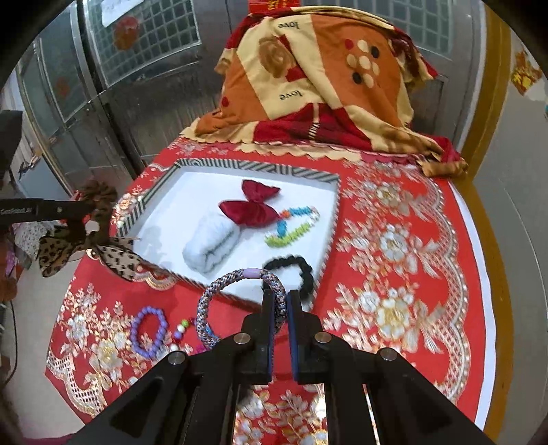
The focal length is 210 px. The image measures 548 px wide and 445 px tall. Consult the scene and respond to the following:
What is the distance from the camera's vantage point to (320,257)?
0.269 meters

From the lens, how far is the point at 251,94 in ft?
1.498

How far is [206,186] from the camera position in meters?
0.379

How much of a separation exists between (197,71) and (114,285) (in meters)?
0.775

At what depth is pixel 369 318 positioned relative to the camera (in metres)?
0.222

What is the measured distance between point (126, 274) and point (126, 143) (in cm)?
120.2

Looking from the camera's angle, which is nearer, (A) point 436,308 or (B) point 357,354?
(B) point 357,354

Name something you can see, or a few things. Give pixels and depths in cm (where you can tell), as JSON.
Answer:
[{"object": "black scrunchie", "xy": [291, 270], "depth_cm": 26.5}, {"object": "folded orange blanket", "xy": [318, 82], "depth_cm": 39.7}, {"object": "red floral tablecloth", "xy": [394, 274], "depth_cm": 25.1}, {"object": "multicoloured bead bracelet", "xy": [294, 226]}, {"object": "purple bead bracelet", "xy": [149, 332]}, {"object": "white rolled cloth", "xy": [212, 246], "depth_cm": 25.8}]

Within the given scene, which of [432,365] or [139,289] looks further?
[139,289]

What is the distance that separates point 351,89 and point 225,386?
0.584 m

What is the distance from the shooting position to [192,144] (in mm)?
505

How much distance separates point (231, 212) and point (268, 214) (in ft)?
0.168

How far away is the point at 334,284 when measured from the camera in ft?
0.833

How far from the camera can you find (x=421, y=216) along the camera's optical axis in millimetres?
302

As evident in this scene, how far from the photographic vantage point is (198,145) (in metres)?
0.495

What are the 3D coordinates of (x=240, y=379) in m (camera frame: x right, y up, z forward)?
(-0.013, -0.048, 0.062)

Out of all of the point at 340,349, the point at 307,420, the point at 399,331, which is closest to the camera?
the point at 340,349

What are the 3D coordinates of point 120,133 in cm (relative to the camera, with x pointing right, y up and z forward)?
(-91.2, 64.2, 85.8)
